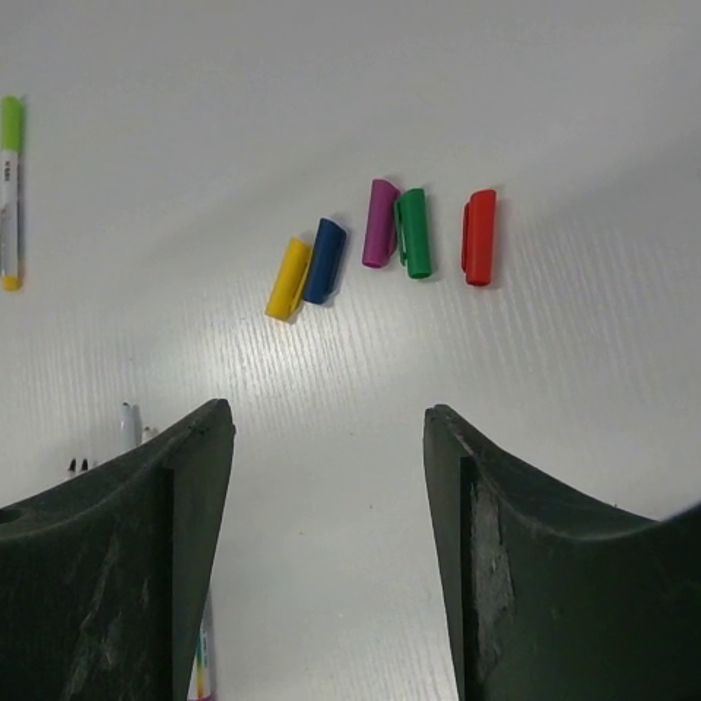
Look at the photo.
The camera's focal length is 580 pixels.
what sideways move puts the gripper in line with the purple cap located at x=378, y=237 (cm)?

right 1.6

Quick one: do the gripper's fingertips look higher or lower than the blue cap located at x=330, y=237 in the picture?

lower

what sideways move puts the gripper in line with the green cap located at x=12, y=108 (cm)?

left 23.4

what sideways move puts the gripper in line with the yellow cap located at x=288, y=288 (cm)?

left 2.8

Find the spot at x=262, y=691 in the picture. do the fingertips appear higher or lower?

higher

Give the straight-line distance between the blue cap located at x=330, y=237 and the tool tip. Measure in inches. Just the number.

5.9

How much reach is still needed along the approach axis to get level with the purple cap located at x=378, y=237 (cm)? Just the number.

13.0

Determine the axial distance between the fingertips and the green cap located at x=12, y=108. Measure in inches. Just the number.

11.7

